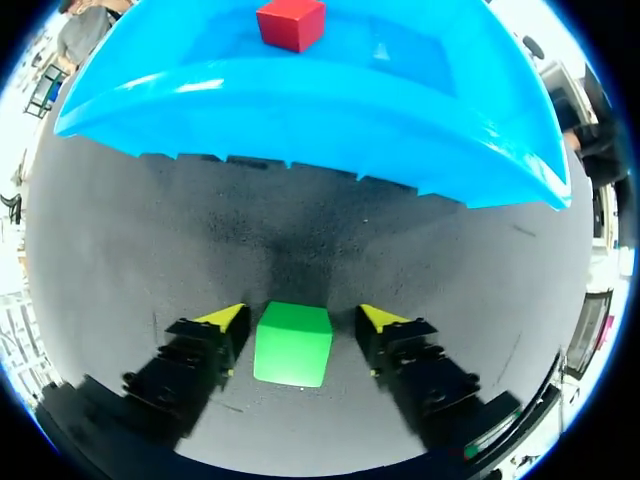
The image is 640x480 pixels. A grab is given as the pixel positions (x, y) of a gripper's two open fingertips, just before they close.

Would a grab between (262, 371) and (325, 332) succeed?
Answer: No

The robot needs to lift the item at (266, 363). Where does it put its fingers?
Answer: [[243, 327], [346, 340]]

